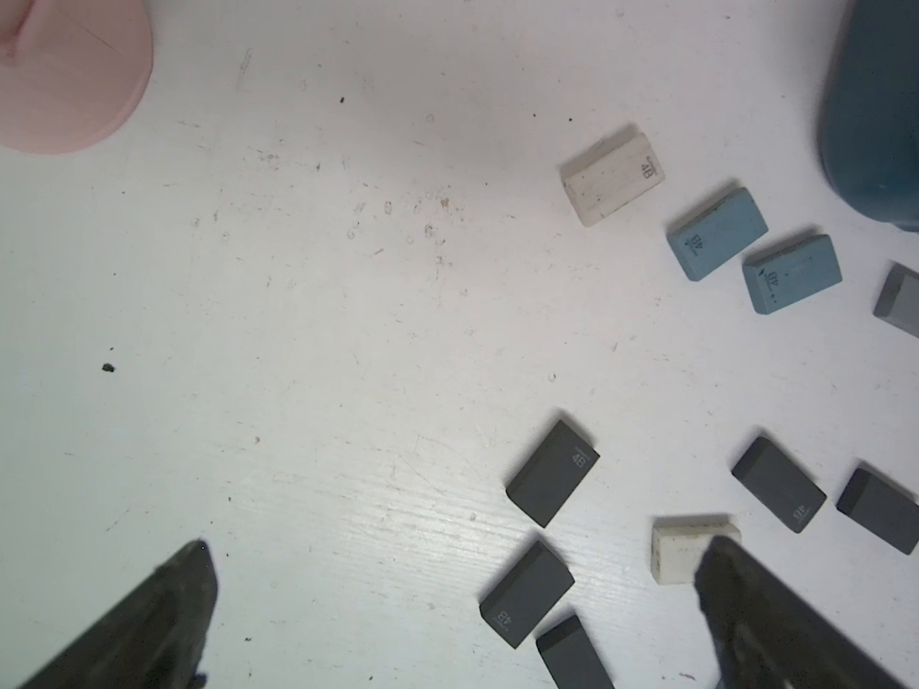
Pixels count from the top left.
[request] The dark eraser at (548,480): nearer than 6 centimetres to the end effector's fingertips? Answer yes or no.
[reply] no
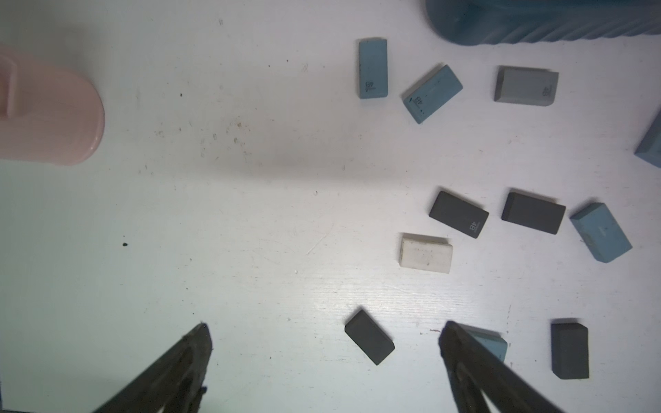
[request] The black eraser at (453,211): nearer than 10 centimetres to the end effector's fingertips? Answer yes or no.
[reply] no
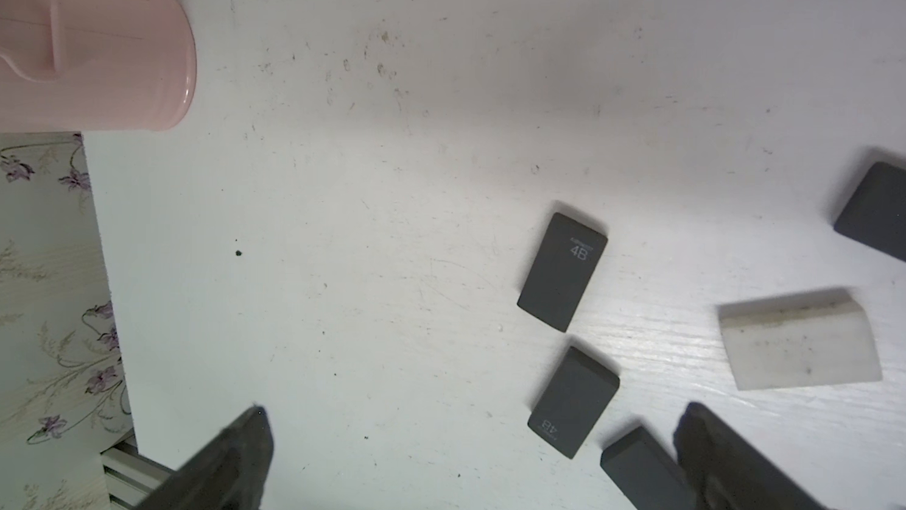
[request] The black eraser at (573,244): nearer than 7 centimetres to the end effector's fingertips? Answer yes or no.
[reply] no
